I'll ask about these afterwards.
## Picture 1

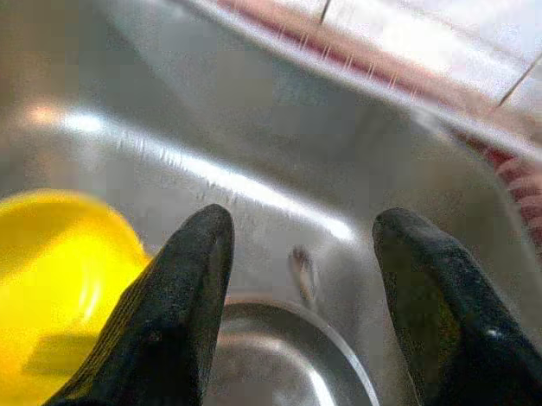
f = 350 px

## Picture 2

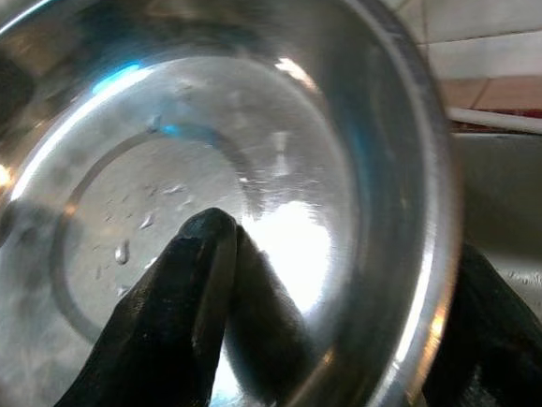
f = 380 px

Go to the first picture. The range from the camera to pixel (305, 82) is 259 mm.
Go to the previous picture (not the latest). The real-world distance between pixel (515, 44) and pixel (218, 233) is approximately 339 mm.
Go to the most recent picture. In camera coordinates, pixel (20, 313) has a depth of 124 mm.
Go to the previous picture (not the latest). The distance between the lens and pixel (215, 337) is 78 mm.
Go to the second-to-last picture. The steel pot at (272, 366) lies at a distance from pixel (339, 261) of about 117 mm.
